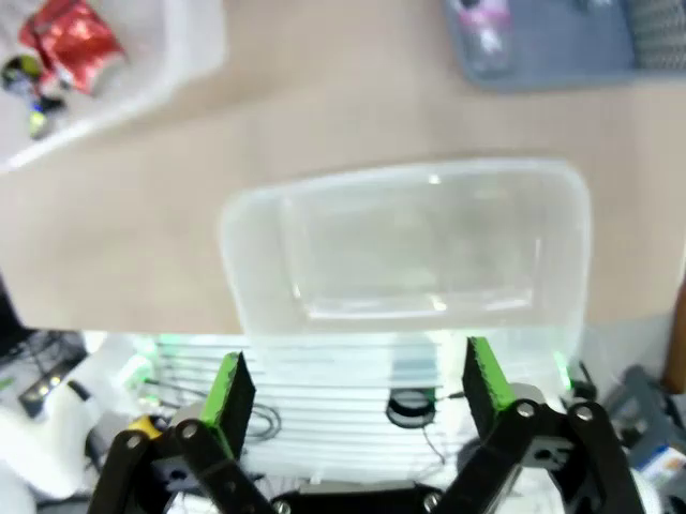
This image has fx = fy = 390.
### The pink-labelled bottle at [482, 18] from point [345, 254], distance? Use centimeters. Round it. Don't use digits.
Twenty-nine centimetres

### Distance from point [236, 305] to point [109, 225]? Use centimeters. Round it. Don't use digits.
Twenty-three centimetres

### Tell me how far into the scene the pink-labelled bottle at [482, 18] sits, measured from the camera. Use centimeters. Round it. Don't use digits.
Thirty-one centimetres

### Where along the depth axis is point [428, 301], counting from the camera? Use centimeters. Round it. Don't use digits.
Forty-four centimetres

### Does point [109, 225] or point [120, 91] sit farther from the camera?
Point [109, 225]

### Is point [236, 305] nearer to the camera than point [174, 95], or the other way round?
Point [174, 95]

### Is the camera more than 20 centimetres away from point [112, 182]? Reply YES or NO.
YES

### What is the distance between the camera and point [345, 254]? Use centimeters. Round it. Don't use digits.
Forty-four centimetres

